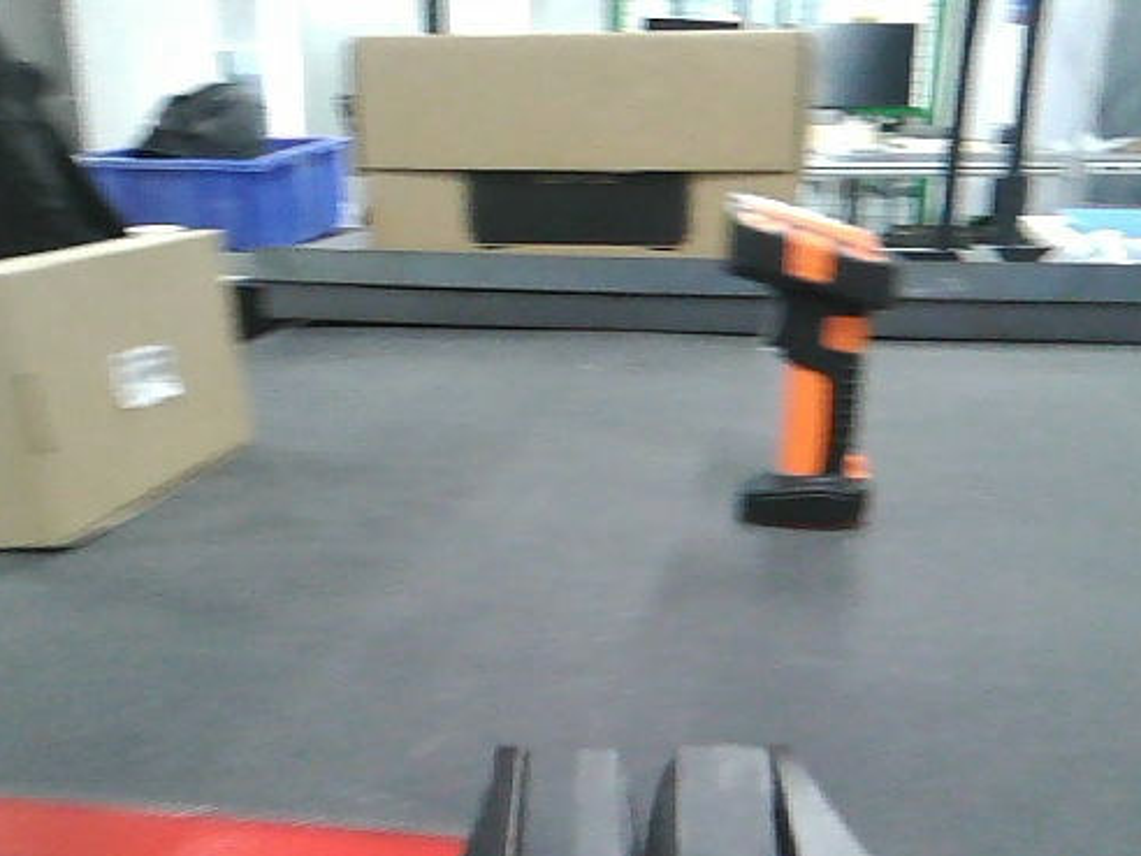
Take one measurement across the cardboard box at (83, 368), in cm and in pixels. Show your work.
True size: about 15.9 cm
Endpoints: (60, 251), (114, 522)
Apparent size = sqrt((114 - 60)^2 + (522 - 251)^2) = 276 px
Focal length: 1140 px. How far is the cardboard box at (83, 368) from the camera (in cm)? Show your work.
Distance = focal length * true size / apparent size = 1140 * 15.9 / 276 = 65.7 cm
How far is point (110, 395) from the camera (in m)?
0.659
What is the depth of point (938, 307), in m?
1.175
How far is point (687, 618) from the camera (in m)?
0.547
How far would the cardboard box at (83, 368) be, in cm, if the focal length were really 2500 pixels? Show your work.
Distance = focal length * true size / apparent size = 2500 * 15.9 / 276 = 144.0 cm
